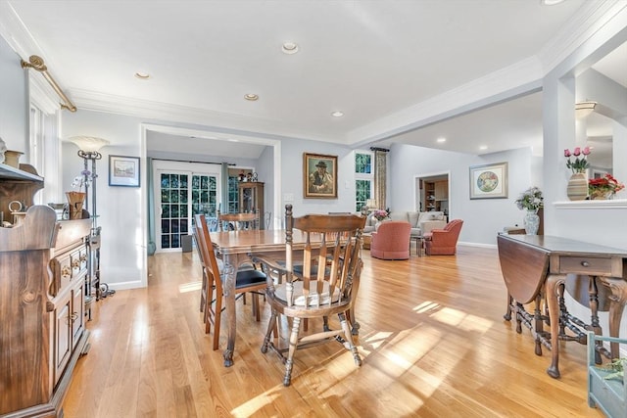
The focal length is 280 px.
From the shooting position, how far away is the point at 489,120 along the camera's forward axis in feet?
14.8

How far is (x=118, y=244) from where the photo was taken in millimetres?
3525

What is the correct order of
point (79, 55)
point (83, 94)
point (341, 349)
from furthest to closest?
point (83, 94) > point (79, 55) > point (341, 349)

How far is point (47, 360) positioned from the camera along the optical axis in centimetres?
115

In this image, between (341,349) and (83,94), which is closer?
(341,349)

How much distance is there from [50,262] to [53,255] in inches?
1.6

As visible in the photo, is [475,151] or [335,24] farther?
[475,151]

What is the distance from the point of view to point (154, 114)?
12.2 feet

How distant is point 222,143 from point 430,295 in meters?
5.06

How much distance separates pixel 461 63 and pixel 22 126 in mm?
3757

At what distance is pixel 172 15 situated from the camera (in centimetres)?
200

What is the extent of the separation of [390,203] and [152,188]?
6728 millimetres

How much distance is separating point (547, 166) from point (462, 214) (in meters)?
5.60

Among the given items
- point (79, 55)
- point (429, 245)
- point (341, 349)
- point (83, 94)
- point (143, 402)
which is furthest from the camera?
point (429, 245)

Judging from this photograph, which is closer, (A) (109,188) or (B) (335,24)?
(B) (335,24)

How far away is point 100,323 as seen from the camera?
2371mm

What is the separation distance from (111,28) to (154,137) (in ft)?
12.9

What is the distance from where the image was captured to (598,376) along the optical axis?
1271 mm

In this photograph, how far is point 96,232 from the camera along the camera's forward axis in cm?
295

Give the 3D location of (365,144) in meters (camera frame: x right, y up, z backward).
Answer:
(0.94, 1.17, -5.09)

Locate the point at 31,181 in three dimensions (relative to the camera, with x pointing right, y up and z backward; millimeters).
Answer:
(-1726, 168, -1730)

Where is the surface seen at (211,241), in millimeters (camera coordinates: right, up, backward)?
(-723, -228, -1994)

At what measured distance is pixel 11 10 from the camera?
190 centimetres
